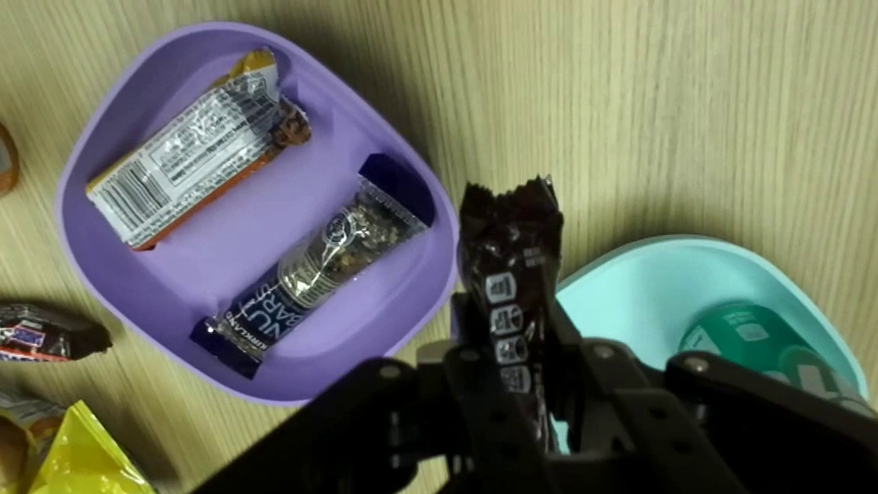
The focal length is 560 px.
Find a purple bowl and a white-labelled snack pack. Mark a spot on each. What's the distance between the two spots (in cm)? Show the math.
Purple bowl: pixel (232, 235), depth ~ 31.1 cm
White-labelled snack pack: pixel (190, 162), depth ~ 26.3 cm
Difference in the image plane ~ 3.2 cm
Depth difference = 31.1 - 26.3 = 4.8 cm
Distance = sqrt(difference in the image plane**2 + depth difference**2) = sqrt(3.2**2 + 4.8**2) = 5.8 cm
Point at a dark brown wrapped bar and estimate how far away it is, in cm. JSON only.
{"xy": [511, 237], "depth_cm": 14.5}
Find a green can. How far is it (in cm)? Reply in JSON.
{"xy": [743, 341], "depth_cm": 26.5}
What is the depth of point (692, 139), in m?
0.266
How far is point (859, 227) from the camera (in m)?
0.277
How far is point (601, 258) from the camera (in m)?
0.276
